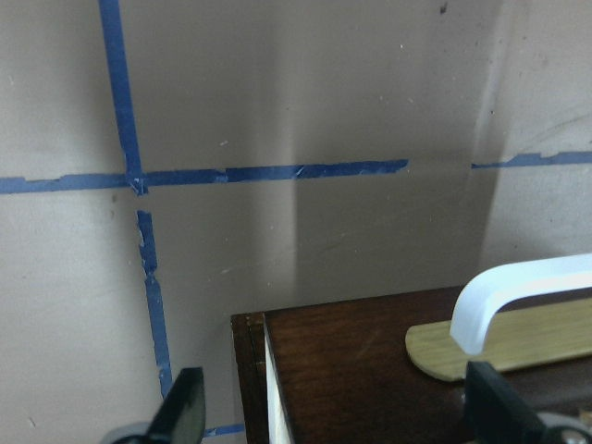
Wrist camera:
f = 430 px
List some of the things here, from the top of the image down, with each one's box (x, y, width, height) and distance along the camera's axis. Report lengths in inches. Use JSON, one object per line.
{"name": "blue tape", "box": [99, 0, 49, 195], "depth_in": 9.6}
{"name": "blue tape", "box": [472, 152, 120, 17], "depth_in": 13.2}
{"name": "blue tape", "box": [146, 159, 263, 27], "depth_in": 11.1}
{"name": "blue tape", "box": [0, 174, 129, 20], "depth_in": 10.2}
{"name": "blue tape", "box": [137, 211, 36, 187], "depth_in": 11.4}
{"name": "dark brown wooden box", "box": [233, 288, 359, 156], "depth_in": 8.4}
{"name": "light wooden board", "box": [405, 299, 187, 82], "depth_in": 8.4}
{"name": "blue tape", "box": [204, 424, 41, 14], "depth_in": 14.9}

